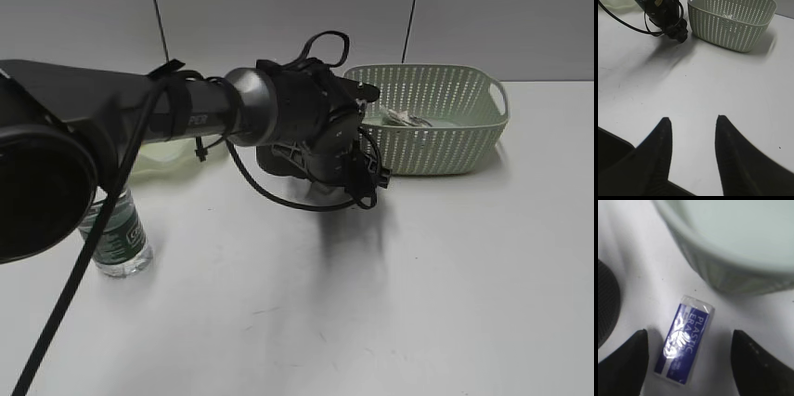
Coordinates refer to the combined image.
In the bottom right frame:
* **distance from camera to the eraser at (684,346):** 12.4 cm
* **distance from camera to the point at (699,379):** 12.6 cm
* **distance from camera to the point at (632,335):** 10.7 cm
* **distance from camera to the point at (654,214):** 14.4 cm
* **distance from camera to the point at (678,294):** 13.5 cm
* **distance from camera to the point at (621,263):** 13.8 cm
